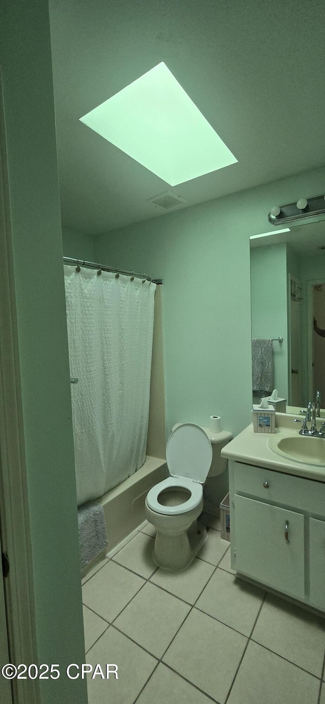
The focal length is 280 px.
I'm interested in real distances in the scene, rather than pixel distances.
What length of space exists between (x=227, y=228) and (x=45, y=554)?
2.06 metres

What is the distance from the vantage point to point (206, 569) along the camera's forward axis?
5.75 feet

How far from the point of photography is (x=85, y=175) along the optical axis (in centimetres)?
170

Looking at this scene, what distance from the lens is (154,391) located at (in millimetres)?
2518

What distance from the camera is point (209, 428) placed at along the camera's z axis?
2.21 m

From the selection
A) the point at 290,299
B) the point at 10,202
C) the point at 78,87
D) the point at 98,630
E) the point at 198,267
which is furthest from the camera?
the point at 198,267

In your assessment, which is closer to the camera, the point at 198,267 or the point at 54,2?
the point at 54,2

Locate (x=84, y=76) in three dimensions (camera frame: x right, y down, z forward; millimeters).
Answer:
(-294, -1037, 1068)

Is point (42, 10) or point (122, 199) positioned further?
point (122, 199)

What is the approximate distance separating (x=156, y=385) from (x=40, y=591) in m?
1.82

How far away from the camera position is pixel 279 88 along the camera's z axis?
114 cm

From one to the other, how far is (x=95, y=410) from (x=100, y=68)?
5.43 feet

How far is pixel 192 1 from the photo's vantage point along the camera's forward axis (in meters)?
0.85

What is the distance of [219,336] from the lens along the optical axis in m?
2.14

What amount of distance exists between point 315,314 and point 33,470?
1737mm

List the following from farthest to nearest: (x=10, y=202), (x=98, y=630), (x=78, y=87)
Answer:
(x=98, y=630), (x=78, y=87), (x=10, y=202)

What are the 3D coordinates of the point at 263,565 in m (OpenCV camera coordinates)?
(0.54, 1.13, 1.50)

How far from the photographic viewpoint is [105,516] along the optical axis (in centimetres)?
188

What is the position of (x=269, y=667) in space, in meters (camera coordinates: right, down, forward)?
(0.46, 1.36, 1.22)

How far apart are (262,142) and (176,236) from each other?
930mm

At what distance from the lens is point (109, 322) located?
1962 mm

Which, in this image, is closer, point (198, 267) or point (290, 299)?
point (290, 299)

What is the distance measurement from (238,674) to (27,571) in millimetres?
1187
